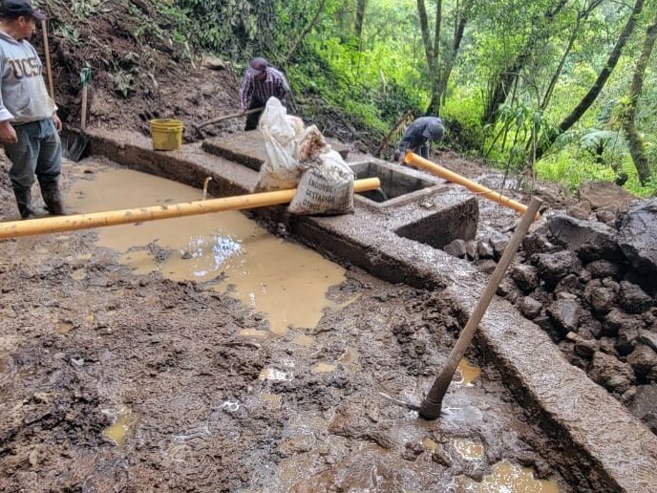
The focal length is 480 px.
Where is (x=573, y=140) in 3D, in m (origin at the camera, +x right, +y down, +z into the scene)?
(5.05, -2.18, 9.89)

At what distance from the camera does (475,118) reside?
11.8 meters

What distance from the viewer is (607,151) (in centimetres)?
1003

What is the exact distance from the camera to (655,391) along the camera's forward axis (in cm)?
223

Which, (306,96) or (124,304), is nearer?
(124,304)

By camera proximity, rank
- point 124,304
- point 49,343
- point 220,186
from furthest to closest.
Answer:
point 220,186, point 124,304, point 49,343

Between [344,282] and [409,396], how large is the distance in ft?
4.08

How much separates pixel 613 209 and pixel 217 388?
4504 millimetres

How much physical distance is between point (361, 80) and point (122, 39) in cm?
617

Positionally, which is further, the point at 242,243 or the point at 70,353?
the point at 242,243

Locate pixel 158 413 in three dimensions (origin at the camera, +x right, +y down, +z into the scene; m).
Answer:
(-0.78, 0.76, 2.19)

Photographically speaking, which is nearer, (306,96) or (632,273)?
(632,273)

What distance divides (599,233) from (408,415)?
5.81 feet

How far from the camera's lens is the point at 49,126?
3.83m

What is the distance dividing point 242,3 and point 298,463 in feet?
30.9

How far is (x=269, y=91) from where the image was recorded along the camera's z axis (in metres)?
6.40

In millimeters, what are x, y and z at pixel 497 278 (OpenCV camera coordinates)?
(690, 130, 1977)

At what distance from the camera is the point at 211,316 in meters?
2.97

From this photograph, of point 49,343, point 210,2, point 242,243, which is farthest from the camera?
point 210,2

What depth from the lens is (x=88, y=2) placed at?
23.1 feet

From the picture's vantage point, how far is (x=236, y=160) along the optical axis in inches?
209

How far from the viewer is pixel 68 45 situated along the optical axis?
6.43 m

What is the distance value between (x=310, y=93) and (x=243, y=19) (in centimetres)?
200
